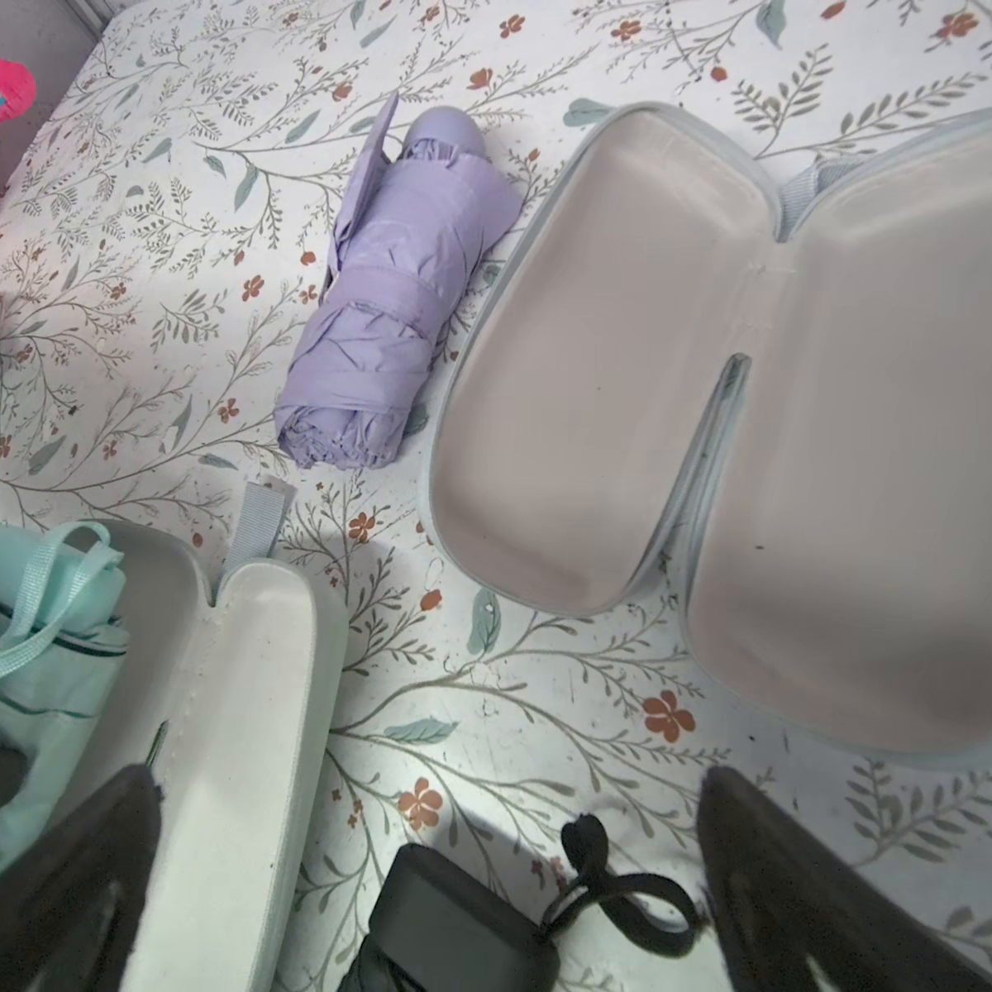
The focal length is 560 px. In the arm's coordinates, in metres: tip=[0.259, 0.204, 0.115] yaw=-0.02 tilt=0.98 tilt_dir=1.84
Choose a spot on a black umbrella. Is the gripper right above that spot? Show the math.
Black umbrella: pixel (450, 928)
Going straight down, the gripper lands at: (557, 793)
Offset right in the image ≈ -0.028 m
Offset up in the image ≈ -0.032 m
Image right, in the arm's axes = (cos(yaw), sin(yaw)) = (cos(-0.02), sin(-0.02)) = (1.000, -0.020)
Image up, in the arm's axes = (-sin(yaw), cos(yaw)) = (0.020, 1.000)
Move = offset right * image right + offset up * image up = -0.028 * (1.000, -0.020) + (-0.032) * (0.020, 1.000) = (-0.029, -0.031) m
Goal = tip + move = (0.259, 0.204) + (-0.029, -0.031) = (0.230, 0.173) m
Length of the move = sqrt((-0.029)^2 + (-0.031)^2) = 0.042 m
Lined up (within 0.02 m)? 0.042 >= 0.02, so no
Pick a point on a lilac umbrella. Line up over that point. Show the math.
Lilac umbrella: pixel (388, 301)
Going straight down, the gripper lands at: (557, 793)
Offset right in the image ≈ -0.043 m
Offset up in the image ≈ 0.170 m
Image right, in the arm's axes = (cos(yaw), sin(yaw)) = (cos(-0.02), sin(-0.02)) = (1.000, -0.020)
Image up, in the arm's axes = (-sin(yaw), cos(yaw)) = (0.020, 1.000)
Move = offset right * image right + offset up * image up = -0.043 * (1.000, -0.020) + 0.170 * (0.020, 1.000) = (-0.040, 0.171) m
Goal = tip + move = (0.259, 0.204) + (-0.040, 0.171) = (0.219, 0.375) m
Length of the move = sqrt((-0.040)^2 + 0.171^2) = 0.176 m
Lined up already (within 0.02 m)? 0.176 >= 0.02, so no
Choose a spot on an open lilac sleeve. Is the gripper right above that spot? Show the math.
Open lilac sleeve: pixel (844, 430)
Going straight down, the gripper lands at: (557, 793)
Offset right in the image ≈ 0.107 m
Offset up in the image ≈ 0.103 m
Image right, in the arm's axes = (cos(yaw), sin(yaw)) = (cos(-0.02), sin(-0.02)) = (1.000, -0.020)
Image up, in the arm's axes = (-sin(yaw), cos(yaw)) = (0.020, 1.000)
Move = offset right * image right + offset up * image up = 0.107 * (1.000, -0.020) + 0.103 * (0.020, 1.000) = (0.109, 0.101) m
Goal = tip + move = (0.259, 0.204) + (0.109, 0.101) = (0.368, 0.305) m
Length of the move = sqrt(0.109^2 + 0.101^2) = 0.149 m
Lined up (within 0.02 m)? 0.149 >= 0.02, so no
